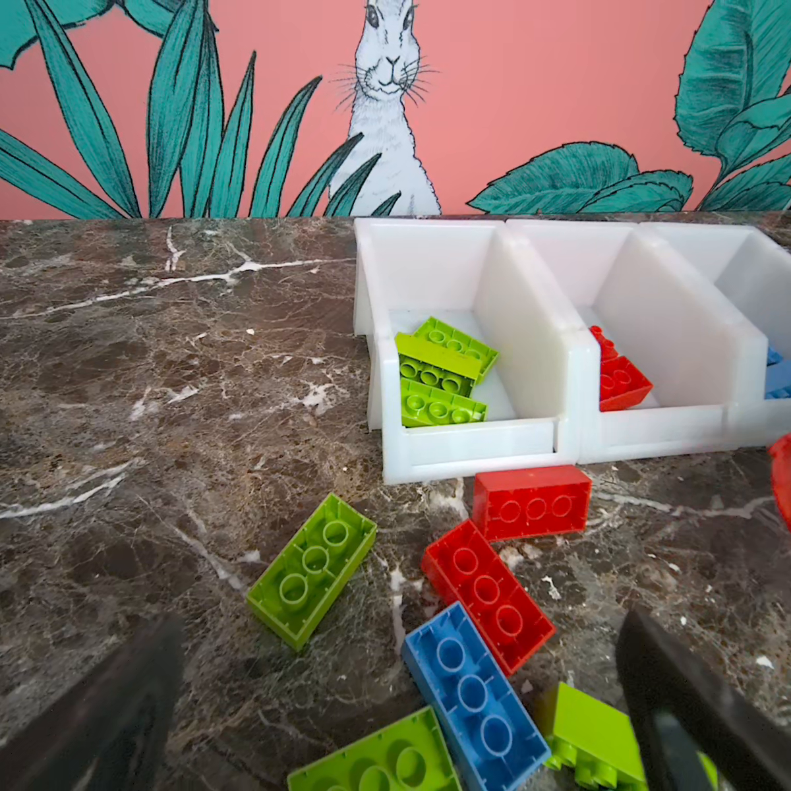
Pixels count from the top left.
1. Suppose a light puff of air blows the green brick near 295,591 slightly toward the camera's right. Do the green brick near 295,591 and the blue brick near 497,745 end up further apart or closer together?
closer together
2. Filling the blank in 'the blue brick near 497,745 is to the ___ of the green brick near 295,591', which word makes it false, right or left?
left
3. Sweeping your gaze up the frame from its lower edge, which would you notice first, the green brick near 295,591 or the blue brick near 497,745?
the blue brick
